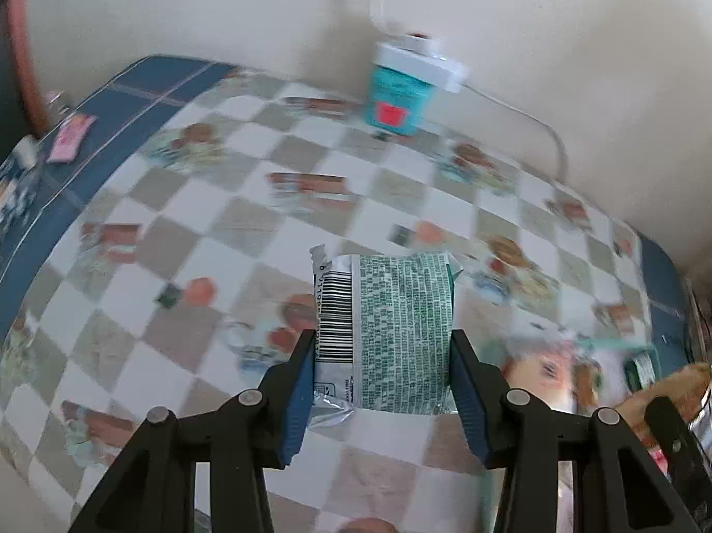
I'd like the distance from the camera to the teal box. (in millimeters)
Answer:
approx. 387 millimeters
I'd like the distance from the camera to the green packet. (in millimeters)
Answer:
approx. 112 millimeters
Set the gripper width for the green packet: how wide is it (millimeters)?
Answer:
approx. 48 millimeters
